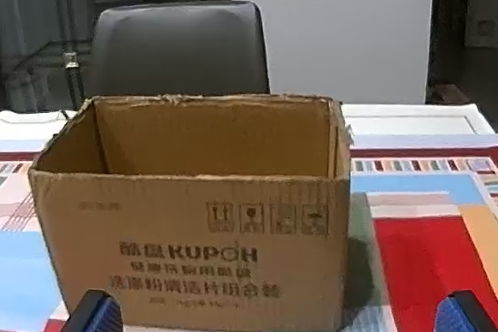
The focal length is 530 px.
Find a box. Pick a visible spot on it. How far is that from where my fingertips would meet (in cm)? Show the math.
Where the fingertips would meet: at (283, 297), depth: about 12.9 cm
Box: at (202, 210), depth: about 34.6 cm
Forward = object depth - fingertip depth = 34.6 - 12.9 = 21.7 cm
Right of the fingertips: about -5.2 cm
Down from the fingertips: about 0.2 cm
Total distance = sqrt(forward^2 + right^2 + down^2) = sqrt(21.7^2 + (-5.2)^2 + 0.2^2) = 22.3 cm
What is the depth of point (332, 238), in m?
0.35
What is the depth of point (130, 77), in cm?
106.0
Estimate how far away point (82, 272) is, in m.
0.38
